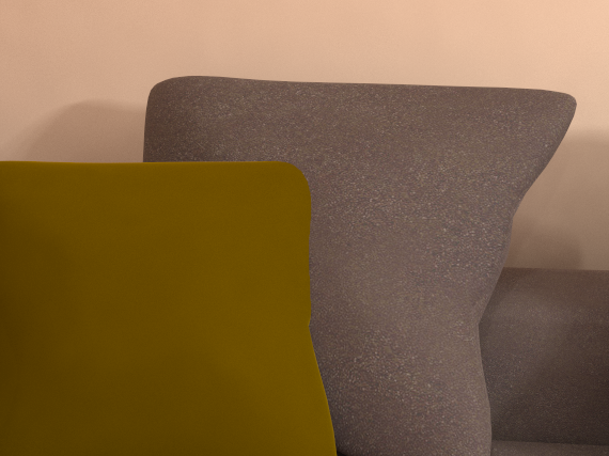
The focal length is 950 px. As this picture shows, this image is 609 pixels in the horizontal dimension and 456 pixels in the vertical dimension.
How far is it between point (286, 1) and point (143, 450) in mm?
971

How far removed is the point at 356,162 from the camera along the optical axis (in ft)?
4.75

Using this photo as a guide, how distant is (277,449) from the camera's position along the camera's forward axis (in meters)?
1.28

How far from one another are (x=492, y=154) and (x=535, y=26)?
1.52ft

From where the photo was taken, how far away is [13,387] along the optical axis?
52.2 inches

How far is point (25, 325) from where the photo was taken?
4.38 feet

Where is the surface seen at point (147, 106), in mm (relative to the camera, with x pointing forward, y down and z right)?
(1768, -221, -284)

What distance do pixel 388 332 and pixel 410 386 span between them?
83 mm

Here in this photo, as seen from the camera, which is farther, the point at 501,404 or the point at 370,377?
the point at 501,404

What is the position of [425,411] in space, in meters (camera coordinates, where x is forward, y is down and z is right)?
(1.34, 0.26, 0.17)

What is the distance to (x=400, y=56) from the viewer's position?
1.87 meters

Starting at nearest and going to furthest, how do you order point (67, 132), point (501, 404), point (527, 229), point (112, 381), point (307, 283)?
point (112, 381), point (307, 283), point (501, 404), point (527, 229), point (67, 132)

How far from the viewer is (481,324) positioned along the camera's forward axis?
1.49m

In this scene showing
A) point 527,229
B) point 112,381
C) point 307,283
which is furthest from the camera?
point 527,229

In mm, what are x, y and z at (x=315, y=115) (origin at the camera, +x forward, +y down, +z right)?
(1544, -180, 19)

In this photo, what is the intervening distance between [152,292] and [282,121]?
0.39 meters

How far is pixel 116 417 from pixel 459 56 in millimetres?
987

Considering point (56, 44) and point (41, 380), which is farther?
point (56, 44)

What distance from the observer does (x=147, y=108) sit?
1.76 metres

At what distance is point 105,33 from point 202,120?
1.59ft

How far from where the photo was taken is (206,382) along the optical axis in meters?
1.28

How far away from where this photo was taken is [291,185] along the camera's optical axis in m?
1.44

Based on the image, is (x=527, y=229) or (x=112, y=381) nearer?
(x=112, y=381)
